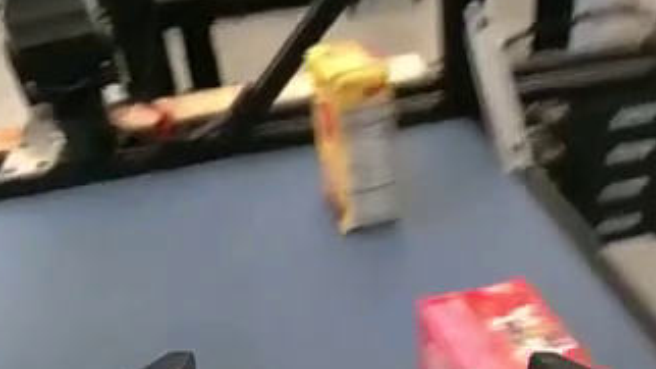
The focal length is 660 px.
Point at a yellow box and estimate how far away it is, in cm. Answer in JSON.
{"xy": [353, 115], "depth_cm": 44.7}
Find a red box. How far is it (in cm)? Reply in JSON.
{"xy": [489, 327], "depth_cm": 23.4}
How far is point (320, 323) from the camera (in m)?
0.428
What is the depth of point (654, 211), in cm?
70.3
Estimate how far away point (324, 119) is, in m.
0.482
